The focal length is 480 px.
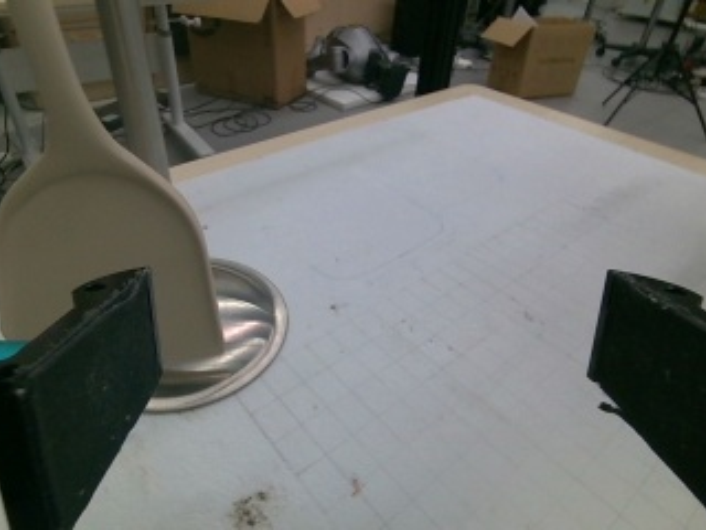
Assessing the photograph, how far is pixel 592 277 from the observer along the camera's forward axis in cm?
40.9

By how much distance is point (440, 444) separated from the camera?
0.901 feet

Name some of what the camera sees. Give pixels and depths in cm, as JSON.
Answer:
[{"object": "cream spatula", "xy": [95, 241], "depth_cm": 19.7}]

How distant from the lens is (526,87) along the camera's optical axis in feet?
8.993

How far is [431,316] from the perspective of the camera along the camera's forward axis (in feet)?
1.176

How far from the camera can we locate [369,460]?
26.4cm

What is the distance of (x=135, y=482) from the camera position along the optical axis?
0.796 feet

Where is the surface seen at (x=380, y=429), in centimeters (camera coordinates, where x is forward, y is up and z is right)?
(28.0, -9.6, 1.6)

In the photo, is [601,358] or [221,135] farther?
[221,135]

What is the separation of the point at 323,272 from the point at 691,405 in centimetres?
32.7

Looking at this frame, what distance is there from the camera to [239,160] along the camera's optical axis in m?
0.540

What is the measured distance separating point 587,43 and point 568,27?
183 millimetres

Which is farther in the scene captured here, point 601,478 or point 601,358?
point 601,478

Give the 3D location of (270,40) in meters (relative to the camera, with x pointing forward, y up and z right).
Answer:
(2.236, 1.058, -0.392)

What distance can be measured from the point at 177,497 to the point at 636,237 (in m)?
0.446

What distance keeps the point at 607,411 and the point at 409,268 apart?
174 millimetres

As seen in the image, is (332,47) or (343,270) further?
(332,47)

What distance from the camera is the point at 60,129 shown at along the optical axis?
0.170m
